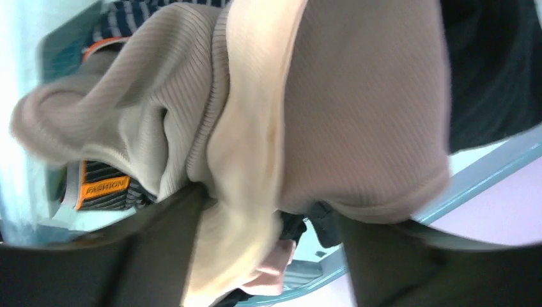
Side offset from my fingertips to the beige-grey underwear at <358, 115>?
Something like 2.7 centimeters to the right.
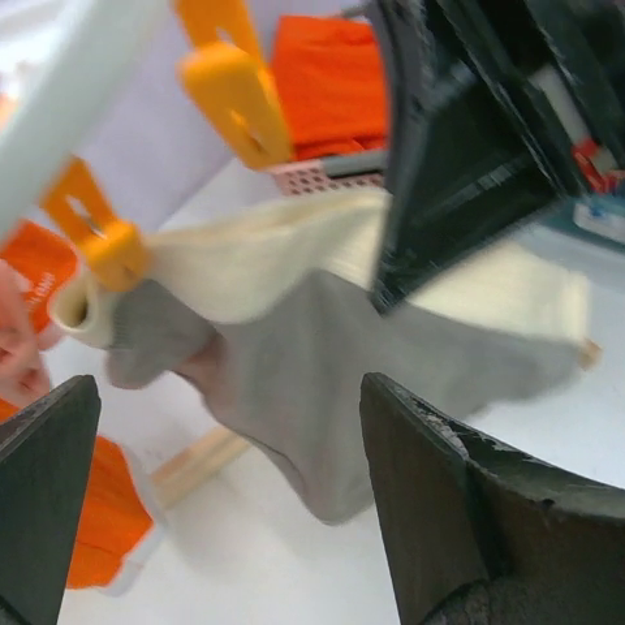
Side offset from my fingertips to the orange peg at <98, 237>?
Something like 3.7 centimeters to the left.
